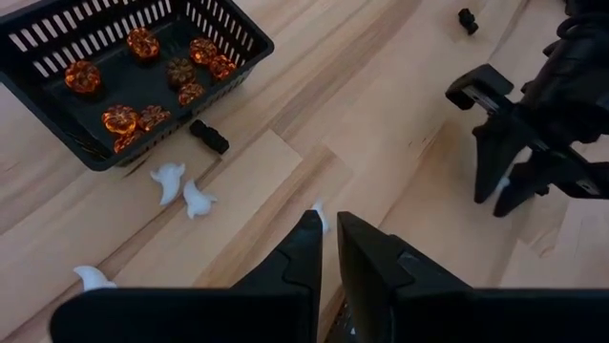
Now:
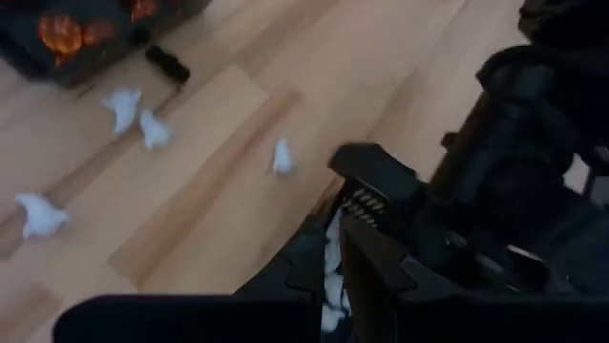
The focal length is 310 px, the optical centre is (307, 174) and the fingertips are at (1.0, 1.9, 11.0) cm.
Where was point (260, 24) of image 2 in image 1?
[296, 88]
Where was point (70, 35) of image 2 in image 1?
[127, 121]
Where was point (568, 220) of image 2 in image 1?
out of view
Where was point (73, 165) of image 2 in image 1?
[123, 237]
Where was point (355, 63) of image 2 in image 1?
[386, 119]
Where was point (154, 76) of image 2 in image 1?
[197, 148]
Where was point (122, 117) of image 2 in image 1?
[168, 188]
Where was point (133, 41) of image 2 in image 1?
[179, 121]
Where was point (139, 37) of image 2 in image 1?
[185, 117]
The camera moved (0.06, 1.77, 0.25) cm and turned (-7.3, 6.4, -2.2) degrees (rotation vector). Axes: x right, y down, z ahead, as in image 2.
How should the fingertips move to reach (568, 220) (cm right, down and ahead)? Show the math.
Match in image 1: out of view, so can't triangulate
Depth by eye: about 14.3 cm
Right of the camera: about 12.2 cm
Down from the camera: about 2.1 cm
From the fingertips = (right, down, depth) - fingertips = (12.2, 2.1, 14.3) - (1.0, 1.9, 11.0) = (11.2, 0.2, 3.3) cm
Would closing now pinch that exact spot? no
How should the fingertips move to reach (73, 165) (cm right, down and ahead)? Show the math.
Match in image 1: (123, 237)
Lens distortion: small
Without the rotation = (123, 237) rotated by (7.3, -6.4, 2.2) degrees = (75, 192)
Parallax in y = 192 - 165 = 27 px
Pixels from centre = 192 - 174 = 18 px
Depth = (focal length * move down - pixels from centre * move ahead) / parallax = (310 * 1.77 - 18 * 0.25) / 27 = (548.7 - 4.5) / 27 = 544.2 / 27 = 20.2 cm
Right of the camera: about -15.5 cm
Down from the camera: about -0.6 cm
From the fingertips = (right, down, depth) - fingertips = (-15.5, -0.6, 20.2) - (1.0, 1.9, 11.0) = (-16.5, -2.5, 9.2) cm
Would closing now pinch that exact spot? no
